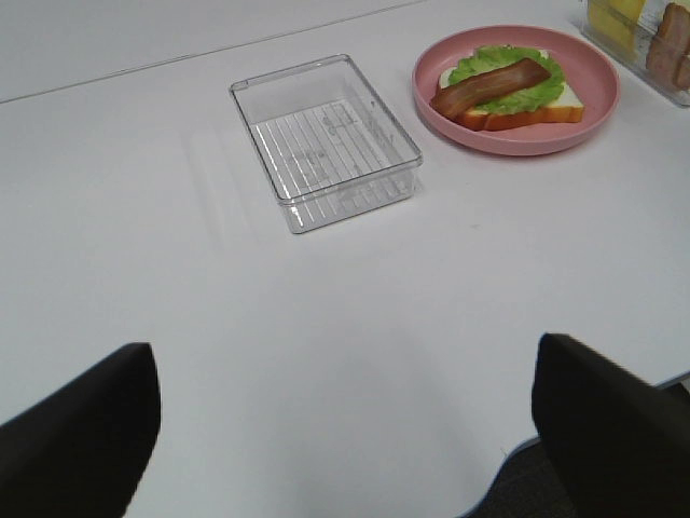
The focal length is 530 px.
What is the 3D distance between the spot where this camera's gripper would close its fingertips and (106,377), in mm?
49

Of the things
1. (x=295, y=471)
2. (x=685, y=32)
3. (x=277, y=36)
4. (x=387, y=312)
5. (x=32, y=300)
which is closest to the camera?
(x=295, y=471)

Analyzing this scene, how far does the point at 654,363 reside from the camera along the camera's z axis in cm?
37.9

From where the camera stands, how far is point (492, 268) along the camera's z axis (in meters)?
0.441

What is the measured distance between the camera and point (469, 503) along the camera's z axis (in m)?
0.327

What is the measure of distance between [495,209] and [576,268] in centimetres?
8.6

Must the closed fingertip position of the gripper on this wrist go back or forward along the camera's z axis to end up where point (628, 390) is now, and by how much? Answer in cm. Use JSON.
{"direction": "back", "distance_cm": 2.9}

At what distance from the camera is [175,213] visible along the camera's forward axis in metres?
0.504

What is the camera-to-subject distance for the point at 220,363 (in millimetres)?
399

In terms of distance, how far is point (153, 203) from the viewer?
514 mm

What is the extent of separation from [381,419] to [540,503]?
0.123 m

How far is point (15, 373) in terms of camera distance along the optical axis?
40.3 cm

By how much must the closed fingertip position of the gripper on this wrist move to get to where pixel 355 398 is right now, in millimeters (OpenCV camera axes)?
(9, 83, 254)

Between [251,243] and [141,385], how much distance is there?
36.7cm

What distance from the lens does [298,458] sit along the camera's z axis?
350 mm

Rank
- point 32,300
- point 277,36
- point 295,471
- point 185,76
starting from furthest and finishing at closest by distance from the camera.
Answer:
1. point 277,36
2. point 185,76
3. point 32,300
4. point 295,471

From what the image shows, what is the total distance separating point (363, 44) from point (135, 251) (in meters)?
0.392

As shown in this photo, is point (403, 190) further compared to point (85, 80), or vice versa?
point (85, 80)

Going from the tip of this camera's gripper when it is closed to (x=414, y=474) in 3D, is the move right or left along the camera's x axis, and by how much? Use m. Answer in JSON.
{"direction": "right", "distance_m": 0.045}

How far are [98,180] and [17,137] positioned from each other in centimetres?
13.6

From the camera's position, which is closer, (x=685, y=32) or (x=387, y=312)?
(x=387, y=312)

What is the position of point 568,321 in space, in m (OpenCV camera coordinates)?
(0.170, 0.065, 0.405)

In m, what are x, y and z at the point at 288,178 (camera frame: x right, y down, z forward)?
(-0.054, -0.056, 0.526)

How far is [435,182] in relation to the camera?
51.1cm

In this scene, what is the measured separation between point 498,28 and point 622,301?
1.194 feet

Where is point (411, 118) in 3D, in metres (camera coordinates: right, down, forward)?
(0.074, -0.127, 0.578)

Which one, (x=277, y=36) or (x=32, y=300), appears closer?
(x=32, y=300)
